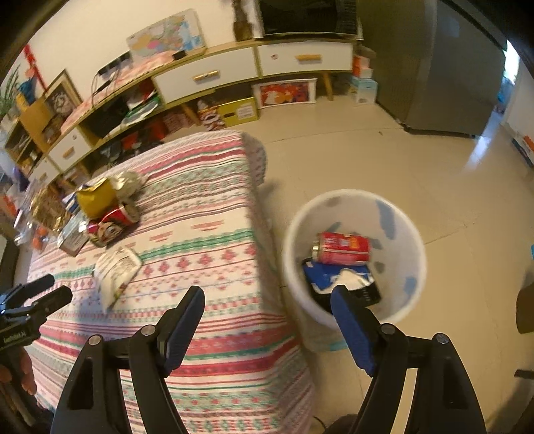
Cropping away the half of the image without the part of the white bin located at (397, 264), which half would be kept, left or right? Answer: right
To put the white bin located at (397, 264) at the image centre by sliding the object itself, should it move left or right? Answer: left
